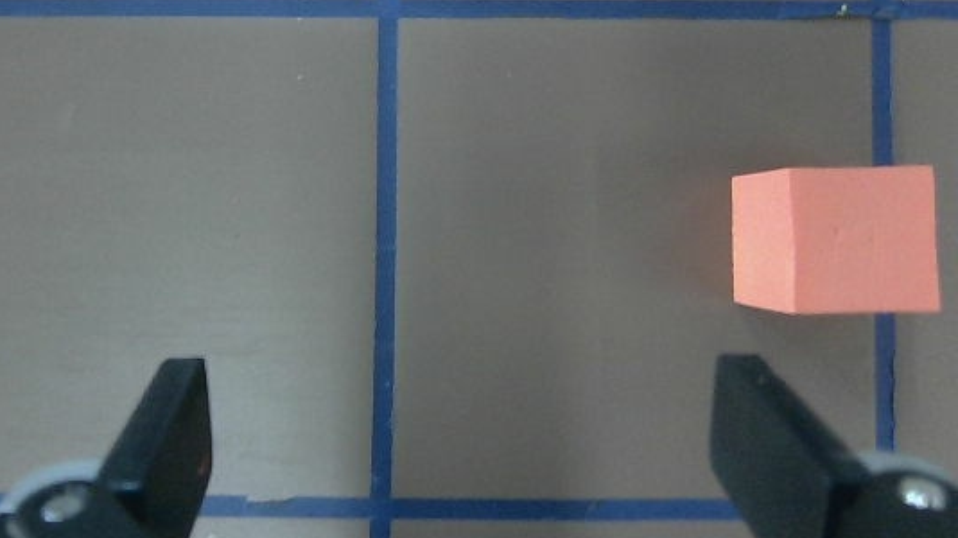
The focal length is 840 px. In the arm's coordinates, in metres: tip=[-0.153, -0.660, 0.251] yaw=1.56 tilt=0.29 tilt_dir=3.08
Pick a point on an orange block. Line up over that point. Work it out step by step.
Orange block: pixel (824, 239)
Going straight down, the gripper lands at: (427, 298)
Error right in the image ~ 0.162 m
Error up in the image ~ 0.027 m
Image right, in the arm's axes = (cos(yaw), sin(yaw)) = (cos(1.56), sin(1.56)) = (0.011, 1.000)
Image up, in the arm's axes = (-sin(yaw), cos(yaw)) = (-1.000, 0.011)
Move = error right * image right + error up * image up = 0.162 * (0.011, 1.000) + 0.027 * (-1.000, 0.011) = (-0.025, 0.162) m
Target = tip + move = (-0.153, -0.660) + (-0.025, 0.162) = (-0.178, -0.498) m
Length of the move = sqrt((-0.025)**2 + 0.162**2) = 0.164 m
Already lined up (within 0.02 m)? 0.164 >= 0.02, so no
